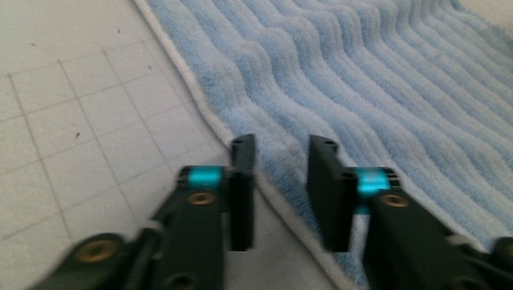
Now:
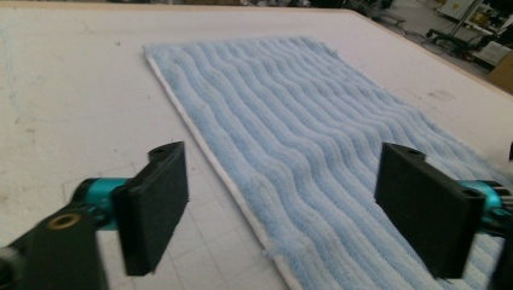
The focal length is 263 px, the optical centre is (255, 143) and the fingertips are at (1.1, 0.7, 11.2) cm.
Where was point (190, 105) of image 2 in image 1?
out of view
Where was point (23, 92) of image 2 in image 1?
out of view
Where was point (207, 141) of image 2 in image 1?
[160, 20]
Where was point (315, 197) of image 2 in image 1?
[305, 93]
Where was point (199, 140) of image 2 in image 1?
[150, 20]
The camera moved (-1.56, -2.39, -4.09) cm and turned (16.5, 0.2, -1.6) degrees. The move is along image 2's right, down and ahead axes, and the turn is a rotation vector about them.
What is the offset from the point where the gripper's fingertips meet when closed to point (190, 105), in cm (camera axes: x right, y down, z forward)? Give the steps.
Same point in image 1: out of view, so can't triangulate
Depth: about 23.2 cm
Right of the camera = (x - centre x) * depth / focal length = (190 - 255) * 23.2 / 263 = -5.7 cm
Down from the camera = (y - centre y) * depth / focal length = (105 - 143) * 23.2 / 263 = -3.4 cm
Offset = (right, down, depth) - fingertips = (-5.7, -3.4, 23.2) - (1.1, 0.7, 11.2) = (-6.8, -4.1, 12.0) cm
Would closing now pinch that exact spot? no
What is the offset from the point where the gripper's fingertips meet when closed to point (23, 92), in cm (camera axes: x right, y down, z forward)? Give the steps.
Same point in image 1: out of view, so can't triangulate
Depth: about 20.0 cm
Right of the camera: about -17.9 cm
Down from the camera: about -4.0 cm
Offset = (right, down, depth) - fingertips = (-17.9, -4.0, 20.0) - (1.1, 0.7, 11.2) = (-19.0, -4.7, 8.8) cm
Would closing now pinch that exact spot? no
